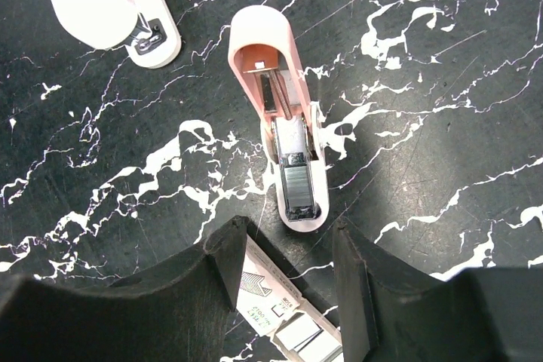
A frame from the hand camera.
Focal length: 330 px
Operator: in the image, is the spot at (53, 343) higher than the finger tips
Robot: no
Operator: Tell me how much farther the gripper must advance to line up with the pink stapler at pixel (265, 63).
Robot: 22 millimetres
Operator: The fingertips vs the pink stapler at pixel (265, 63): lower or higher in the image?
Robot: lower
